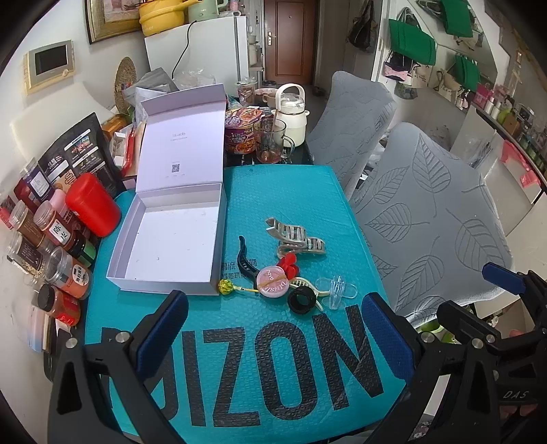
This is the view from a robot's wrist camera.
quick q: the open white box at [171, 246] under 0.3 m from the cam? Answer: No.
Which would the camera see as farther away: the noodle cup at [241, 129] or the pink round tin at [272, 281]? Answer: The noodle cup.
Depth estimate for point [308, 235], please. Answer in m. Answer: 0.416 m.
What distance is the yellow lollipop at [227, 286] from the camera at? Answer in m. Answer: 0.336 m.
Can you estimate how far the pink round tin at [272, 281] is from the red canister at [92, 205]? Answer in m. Answer: 0.438 m.
closer to camera: point [299, 224] or the black clip at [245, 266]? Answer: The black clip at [245, 266].
At what distance from the camera does the teal mat at [239, 341] appear? Answer in m. Answer: 0.302 m.
What is the distance between the camera and the red clip at [288, 264]? Answer in m. Answer: 0.352 m.
